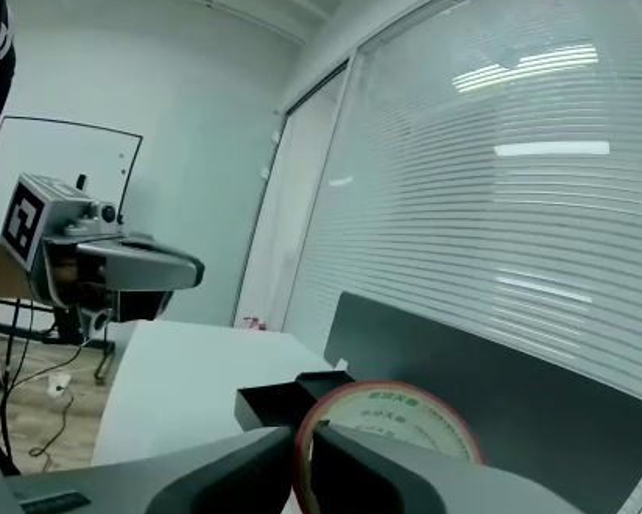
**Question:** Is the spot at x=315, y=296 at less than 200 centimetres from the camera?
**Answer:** Yes.

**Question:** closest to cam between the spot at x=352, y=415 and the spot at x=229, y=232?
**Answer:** The spot at x=352, y=415.

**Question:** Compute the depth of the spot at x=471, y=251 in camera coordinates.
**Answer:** ~49.5 centimetres.

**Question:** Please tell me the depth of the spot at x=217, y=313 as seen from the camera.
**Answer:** ~172.3 centimetres.

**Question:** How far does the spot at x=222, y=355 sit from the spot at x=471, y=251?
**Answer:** ~68.2 centimetres.

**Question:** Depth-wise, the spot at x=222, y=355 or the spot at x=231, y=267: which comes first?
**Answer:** The spot at x=222, y=355.

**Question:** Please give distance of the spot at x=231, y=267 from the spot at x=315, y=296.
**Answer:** ~110.5 centimetres.

